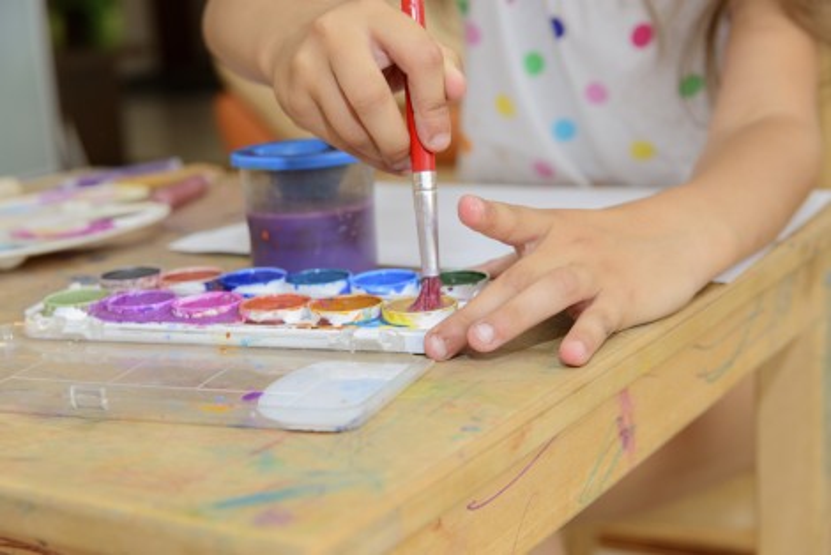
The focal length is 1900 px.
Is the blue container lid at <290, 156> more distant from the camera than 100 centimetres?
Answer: No
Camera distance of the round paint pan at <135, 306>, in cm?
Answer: 75.3 centimetres
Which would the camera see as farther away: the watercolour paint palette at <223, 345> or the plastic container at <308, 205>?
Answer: The plastic container
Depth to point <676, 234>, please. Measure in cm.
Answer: 79.3 centimetres
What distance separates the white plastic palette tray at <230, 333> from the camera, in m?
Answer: 0.725 metres
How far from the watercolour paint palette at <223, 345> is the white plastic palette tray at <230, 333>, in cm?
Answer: 0.5 centimetres
